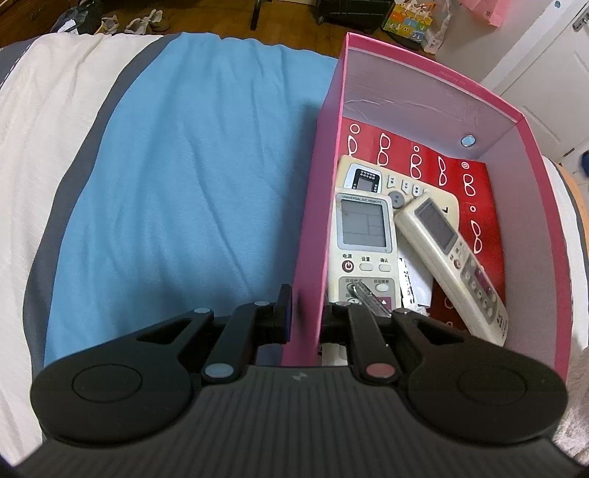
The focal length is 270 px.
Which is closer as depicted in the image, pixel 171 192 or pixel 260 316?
pixel 260 316

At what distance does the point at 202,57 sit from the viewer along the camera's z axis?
0.902 ft

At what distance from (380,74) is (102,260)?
0.279 metres

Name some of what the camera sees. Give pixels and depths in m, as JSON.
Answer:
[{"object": "blue bed cover", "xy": [184, 184], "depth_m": 0.213}, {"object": "universal remote", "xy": [364, 235], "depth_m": 0.181}, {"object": "pink box", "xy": [423, 88], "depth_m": 0.211}, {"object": "white charger", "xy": [416, 287], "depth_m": 0.191}, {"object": "slim cream remote", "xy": [453, 257], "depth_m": 0.186}, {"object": "TCL remote", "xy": [368, 177], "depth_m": 0.223}]

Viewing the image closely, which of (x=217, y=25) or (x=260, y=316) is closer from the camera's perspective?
(x=260, y=316)

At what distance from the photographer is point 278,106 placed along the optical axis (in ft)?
0.872

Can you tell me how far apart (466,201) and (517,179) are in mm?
65

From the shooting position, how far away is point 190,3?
3.202 feet

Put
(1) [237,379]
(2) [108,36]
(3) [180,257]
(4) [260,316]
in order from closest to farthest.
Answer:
(1) [237,379] → (4) [260,316] → (3) [180,257] → (2) [108,36]

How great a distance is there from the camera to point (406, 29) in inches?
46.83

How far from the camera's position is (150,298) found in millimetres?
177

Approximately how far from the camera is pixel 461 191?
250 millimetres

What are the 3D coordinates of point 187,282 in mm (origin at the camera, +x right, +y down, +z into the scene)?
(-79, 40, 188)

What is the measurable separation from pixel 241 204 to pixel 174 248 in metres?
0.064

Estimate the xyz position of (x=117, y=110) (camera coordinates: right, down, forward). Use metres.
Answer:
(-0.185, -0.122, 0.223)

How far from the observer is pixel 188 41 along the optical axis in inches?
11.24

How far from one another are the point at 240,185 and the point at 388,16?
155.8 centimetres

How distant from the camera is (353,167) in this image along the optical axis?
22.5 centimetres
